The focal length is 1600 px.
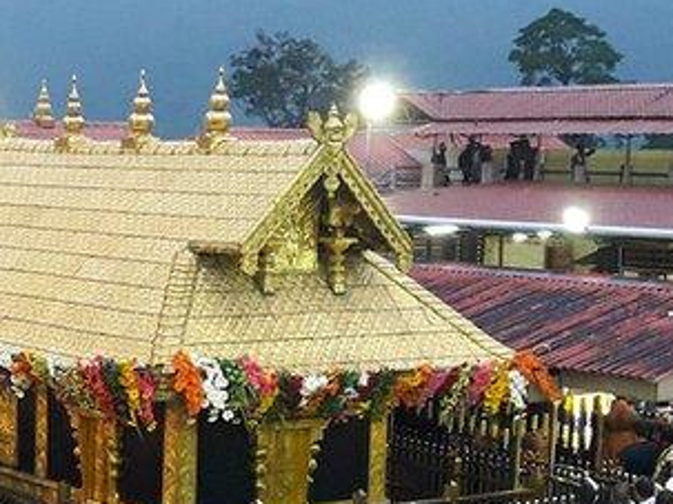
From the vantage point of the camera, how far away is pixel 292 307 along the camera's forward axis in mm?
15797

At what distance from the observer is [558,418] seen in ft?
64.4

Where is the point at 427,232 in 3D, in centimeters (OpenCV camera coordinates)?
(185, -41, 3445)

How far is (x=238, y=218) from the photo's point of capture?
15.5 metres

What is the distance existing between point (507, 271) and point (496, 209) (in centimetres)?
620

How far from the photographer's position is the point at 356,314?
53.0ft

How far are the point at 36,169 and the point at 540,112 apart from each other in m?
20.3

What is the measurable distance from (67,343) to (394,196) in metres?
20.9

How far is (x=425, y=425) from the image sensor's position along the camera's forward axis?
1854cm

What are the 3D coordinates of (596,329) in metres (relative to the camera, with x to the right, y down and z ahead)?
(3.41, 1.05, 22.36)

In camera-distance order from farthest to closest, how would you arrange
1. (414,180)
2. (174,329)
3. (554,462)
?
(414,180)
(554,462)
(174,329)

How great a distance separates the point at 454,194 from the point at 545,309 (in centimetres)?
1195

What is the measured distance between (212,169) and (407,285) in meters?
2.36

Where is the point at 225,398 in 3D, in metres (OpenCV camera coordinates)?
(-0.99, 1.32, 14.43)

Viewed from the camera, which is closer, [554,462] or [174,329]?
[174,329]

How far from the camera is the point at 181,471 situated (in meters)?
14.8

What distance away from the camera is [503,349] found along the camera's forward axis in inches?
673

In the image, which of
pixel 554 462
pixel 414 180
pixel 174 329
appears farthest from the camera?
pixel 414 180

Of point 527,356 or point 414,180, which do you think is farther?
point 414,180

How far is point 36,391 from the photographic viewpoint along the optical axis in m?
16.1

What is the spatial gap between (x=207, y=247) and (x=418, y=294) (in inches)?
103

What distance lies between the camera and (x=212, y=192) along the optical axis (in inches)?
635
